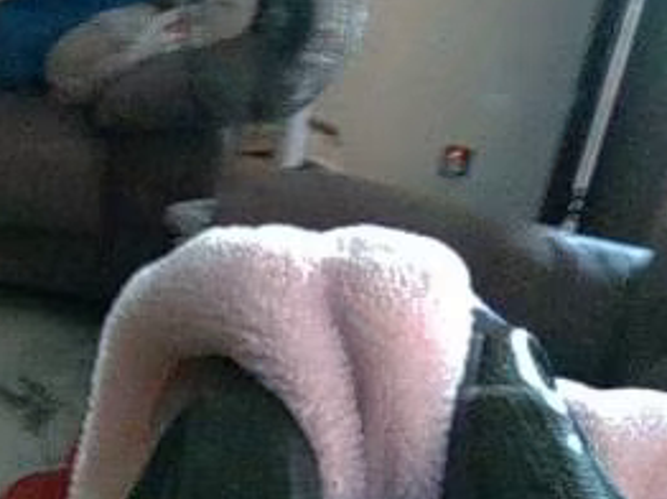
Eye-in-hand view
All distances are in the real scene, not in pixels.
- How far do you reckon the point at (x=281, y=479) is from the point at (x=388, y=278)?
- 22 mm
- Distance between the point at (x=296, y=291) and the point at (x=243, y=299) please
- 4 mm
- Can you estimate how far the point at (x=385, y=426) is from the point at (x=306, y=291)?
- 12 mm
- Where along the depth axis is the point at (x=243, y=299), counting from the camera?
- 80 mm
